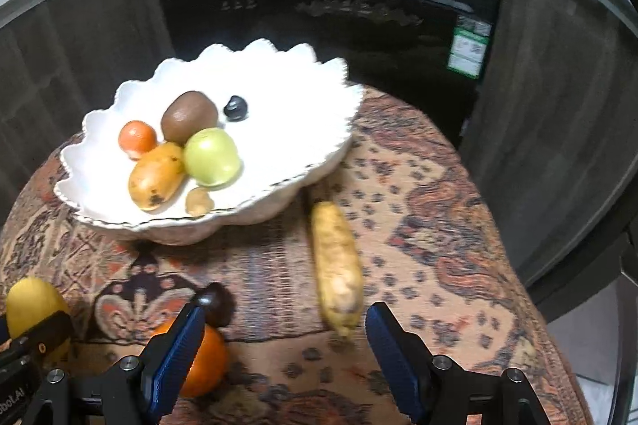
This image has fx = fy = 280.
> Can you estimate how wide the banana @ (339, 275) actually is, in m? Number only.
0.028
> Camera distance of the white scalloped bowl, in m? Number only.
0.255
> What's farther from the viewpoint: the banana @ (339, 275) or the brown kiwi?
brown kiwi
